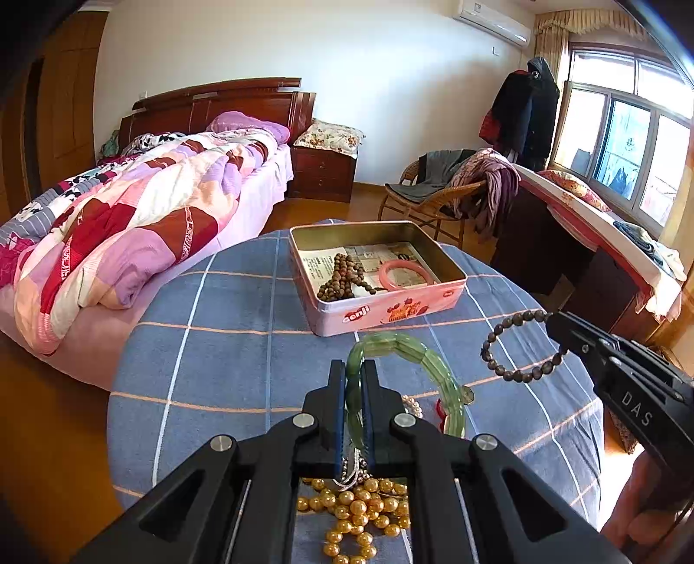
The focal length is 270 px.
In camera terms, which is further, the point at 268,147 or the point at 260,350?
the point at 268,147

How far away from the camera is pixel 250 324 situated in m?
0.27

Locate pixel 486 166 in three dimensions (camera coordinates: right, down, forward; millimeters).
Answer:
(611, -596, 978)

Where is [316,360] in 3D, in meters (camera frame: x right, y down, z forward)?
(-0.032, 0.059, 0.252)

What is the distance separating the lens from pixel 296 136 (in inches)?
73.18

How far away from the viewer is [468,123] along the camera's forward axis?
198.2cm

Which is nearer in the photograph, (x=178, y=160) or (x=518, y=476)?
(x=518, y=476)

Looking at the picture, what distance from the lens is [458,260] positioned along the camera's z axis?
42.5 centimetres

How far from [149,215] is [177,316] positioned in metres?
0.59

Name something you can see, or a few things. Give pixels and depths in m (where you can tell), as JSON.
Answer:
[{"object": "blue checked tablecloth", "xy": [217, 347], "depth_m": 0.238}, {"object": "pink bangle", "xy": [404, 273]}, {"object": "silver chain", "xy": [351, 473]}, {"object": "green bracelet", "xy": [408, 347]}]

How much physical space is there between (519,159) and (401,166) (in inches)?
44.37

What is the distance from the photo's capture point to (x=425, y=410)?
22.2 cm

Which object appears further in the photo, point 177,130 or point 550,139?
point 177,130

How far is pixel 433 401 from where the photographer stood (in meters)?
0.23

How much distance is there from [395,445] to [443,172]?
159.2 cm

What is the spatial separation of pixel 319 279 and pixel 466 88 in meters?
2.66

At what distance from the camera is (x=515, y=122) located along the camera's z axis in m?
1.45

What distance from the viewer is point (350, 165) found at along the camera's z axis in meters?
1.95
